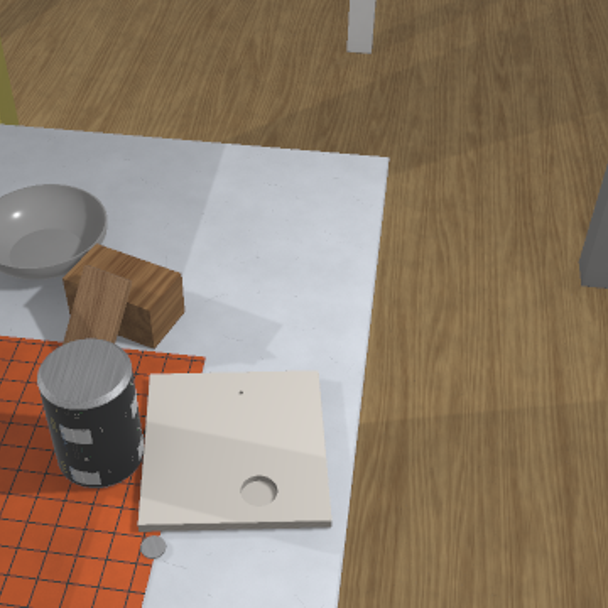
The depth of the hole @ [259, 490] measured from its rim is 7 mm.
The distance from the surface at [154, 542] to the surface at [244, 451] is 109 mm.
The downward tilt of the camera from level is 44°.
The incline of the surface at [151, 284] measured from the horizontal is 0°.
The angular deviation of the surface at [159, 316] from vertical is 0°.
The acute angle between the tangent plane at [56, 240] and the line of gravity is 90°.
